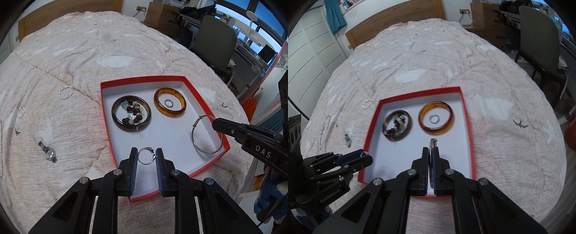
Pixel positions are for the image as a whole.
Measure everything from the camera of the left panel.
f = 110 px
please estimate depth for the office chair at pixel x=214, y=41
62 cm
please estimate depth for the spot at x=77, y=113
18 cm
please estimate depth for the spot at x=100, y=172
14 cm
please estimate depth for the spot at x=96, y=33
43 cm
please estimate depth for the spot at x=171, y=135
21 cm
